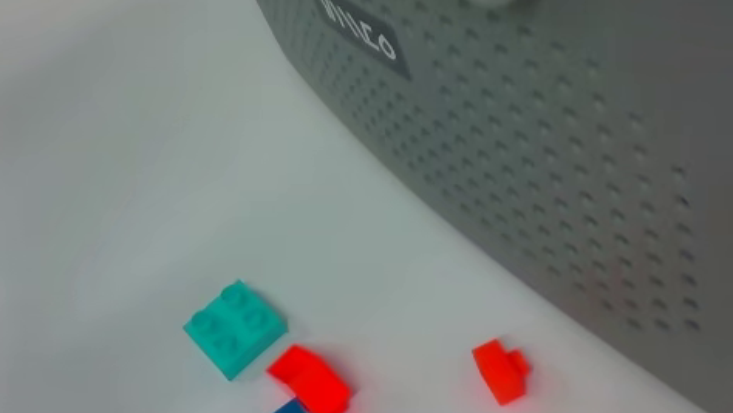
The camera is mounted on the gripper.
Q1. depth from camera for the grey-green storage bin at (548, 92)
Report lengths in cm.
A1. 22.3 centimeters.

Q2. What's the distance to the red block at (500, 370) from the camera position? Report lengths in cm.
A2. 31.3 centimeters.

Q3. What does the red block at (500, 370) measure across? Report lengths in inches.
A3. 0.6 inches.

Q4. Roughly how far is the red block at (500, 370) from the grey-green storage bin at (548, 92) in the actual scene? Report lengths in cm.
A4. 11.9 centimeters.

